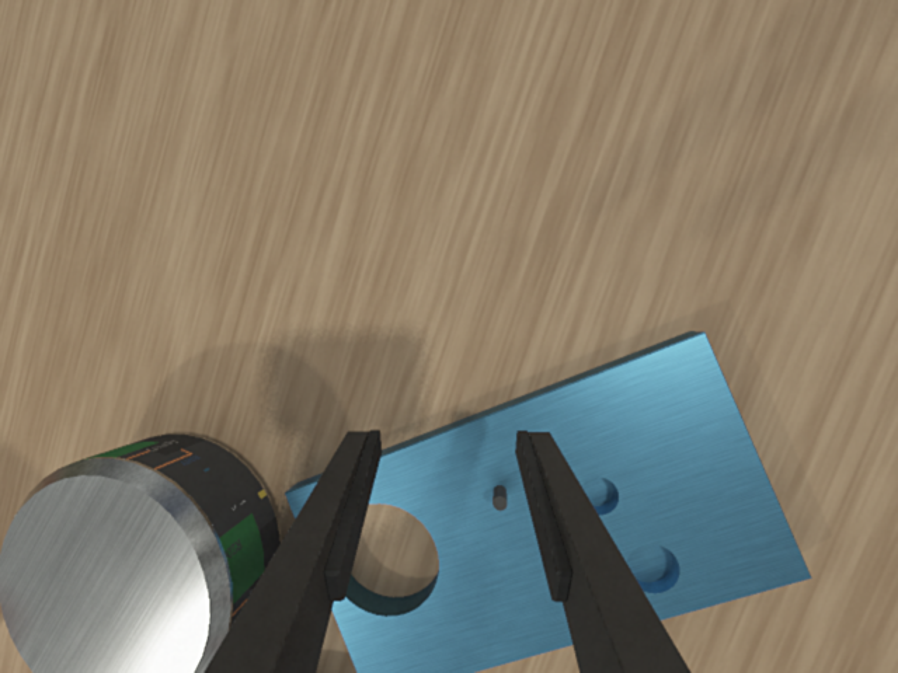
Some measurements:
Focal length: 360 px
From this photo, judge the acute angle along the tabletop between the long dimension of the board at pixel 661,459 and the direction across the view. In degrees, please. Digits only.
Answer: 23
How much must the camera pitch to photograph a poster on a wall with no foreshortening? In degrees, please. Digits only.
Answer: 82
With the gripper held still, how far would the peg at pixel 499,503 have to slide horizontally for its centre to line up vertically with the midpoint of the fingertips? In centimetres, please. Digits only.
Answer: 3
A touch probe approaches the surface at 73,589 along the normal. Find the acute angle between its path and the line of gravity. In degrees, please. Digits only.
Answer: 0
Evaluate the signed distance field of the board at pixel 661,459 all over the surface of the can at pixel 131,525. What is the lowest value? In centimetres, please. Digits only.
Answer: 1
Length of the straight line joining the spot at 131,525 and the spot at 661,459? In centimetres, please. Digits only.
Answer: 17
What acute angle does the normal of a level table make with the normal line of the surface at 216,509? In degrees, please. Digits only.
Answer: 90
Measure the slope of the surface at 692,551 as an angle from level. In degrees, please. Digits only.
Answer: 0
